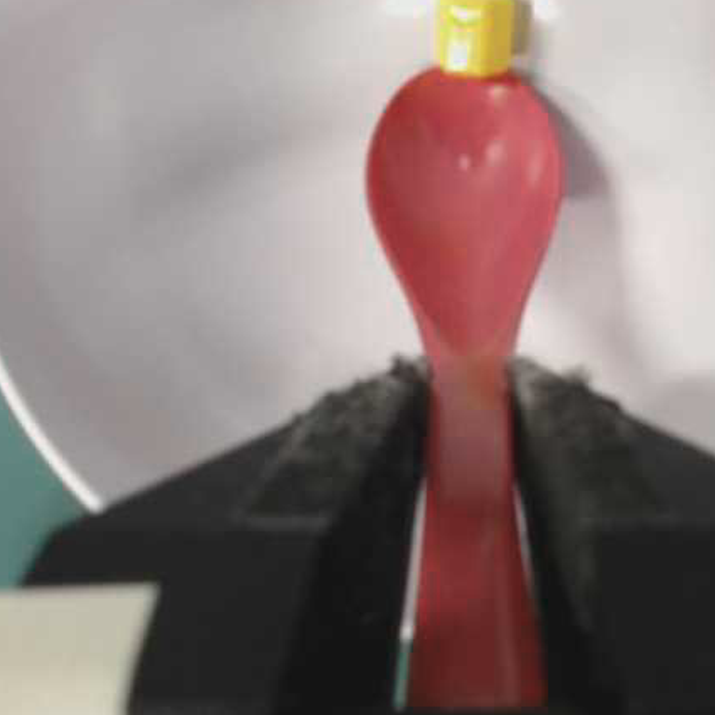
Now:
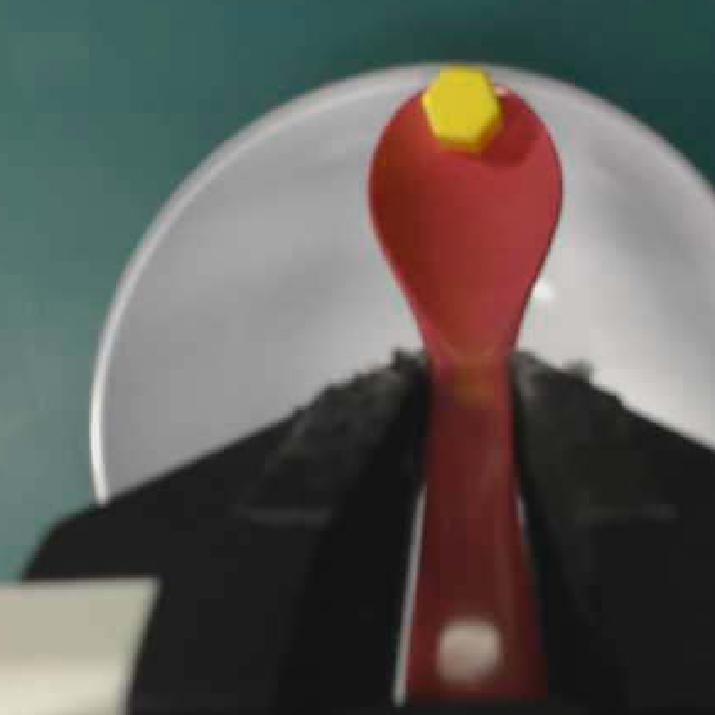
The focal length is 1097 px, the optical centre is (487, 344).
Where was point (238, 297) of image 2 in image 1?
[138, 21]
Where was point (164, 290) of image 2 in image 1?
[29, 21]
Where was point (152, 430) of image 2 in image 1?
[40, 206]
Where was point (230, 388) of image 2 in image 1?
[142, 141]
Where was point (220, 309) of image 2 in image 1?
[114, 39]
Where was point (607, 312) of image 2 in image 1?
[626, 31]
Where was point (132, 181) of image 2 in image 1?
out of view
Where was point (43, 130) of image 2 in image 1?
out of view
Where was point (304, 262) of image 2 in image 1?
out of view
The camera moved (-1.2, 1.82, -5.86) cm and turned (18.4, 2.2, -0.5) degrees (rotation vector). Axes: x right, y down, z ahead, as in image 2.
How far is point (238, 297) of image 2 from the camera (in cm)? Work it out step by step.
Match in image 1: (138, 21)
Lens distortion: small
With the camera's turn undone = (138, 21) rotated by (-18.4, -2.2, 0.5) degrees = (107, 377)
Disparity in x = 107 - 238 = -131 px
Pixels from centre = 107 - 487 = -380 px
Depth = (focal length * move right - pixels from centre * move ahead) / disparity = (1097 * (-1.2) - (-380) * (-5.86)) / (-131) = (-1316.4 - 2226.8) / (-131) = -3543.2 / (-131) = 27.0 cm
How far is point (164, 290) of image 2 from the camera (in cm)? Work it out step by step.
Match in image 1: (29, 21)
Lens distortion: small
With the camera's turn undone = (29, 21) rotated by (-18.4, -2.2, 0.5) degrees = (0, 376)
Disparity in x = 0 - 164 = -164 px
Pixels from centre = 0 - 487 = -487 px
Depth = (focal length * move right - pixels from centre * move ahead) / disparity = (1097 * (-1.2) - (-487) * (-5.86)) / (-164) = (-1316.4 - 2853.82) / (-164) = -4170.22 / (-164) = 25.4 cm
